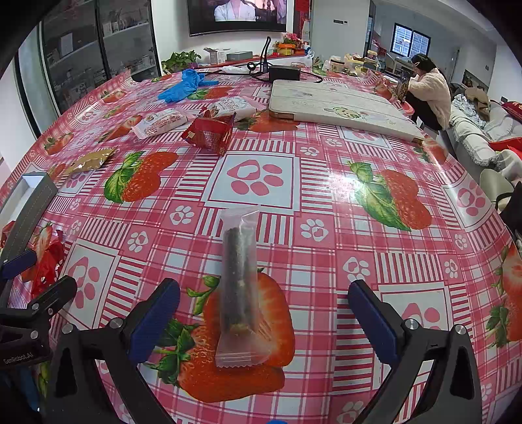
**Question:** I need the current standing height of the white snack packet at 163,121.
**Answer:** 1.9 cm

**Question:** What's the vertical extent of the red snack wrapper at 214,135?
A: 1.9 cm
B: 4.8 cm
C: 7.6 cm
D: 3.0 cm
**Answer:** D

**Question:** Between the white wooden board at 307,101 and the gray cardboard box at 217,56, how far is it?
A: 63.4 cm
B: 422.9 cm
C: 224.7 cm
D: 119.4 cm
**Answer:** C

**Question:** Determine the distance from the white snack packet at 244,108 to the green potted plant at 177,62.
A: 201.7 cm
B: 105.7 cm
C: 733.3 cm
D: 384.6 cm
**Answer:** A

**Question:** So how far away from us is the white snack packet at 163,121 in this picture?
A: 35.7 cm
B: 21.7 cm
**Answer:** B

